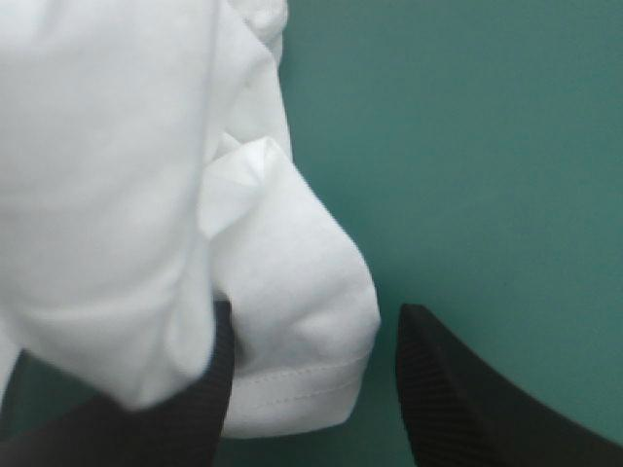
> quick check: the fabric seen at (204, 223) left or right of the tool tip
left
